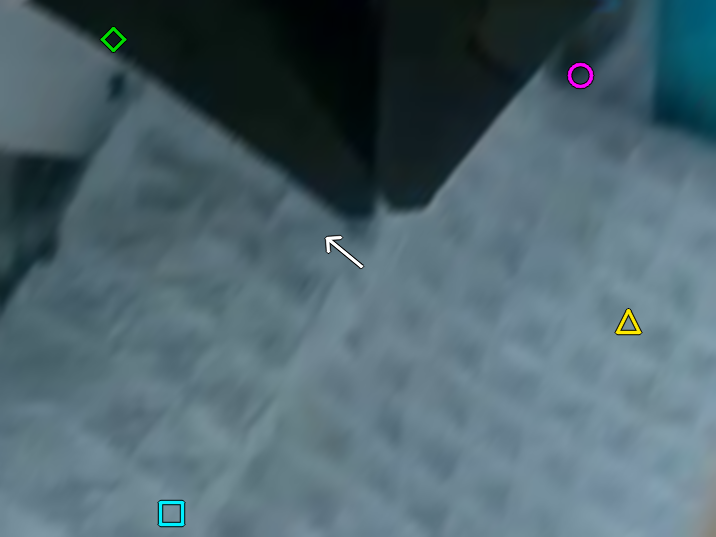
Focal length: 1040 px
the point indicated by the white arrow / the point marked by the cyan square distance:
1.3 inches
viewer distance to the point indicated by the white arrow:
4.4 inches
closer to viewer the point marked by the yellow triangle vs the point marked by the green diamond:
the point marked by the green diamond
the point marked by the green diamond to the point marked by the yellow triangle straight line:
2.8 inches
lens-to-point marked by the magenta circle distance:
5.0 inches
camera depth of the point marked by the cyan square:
4.2 inches
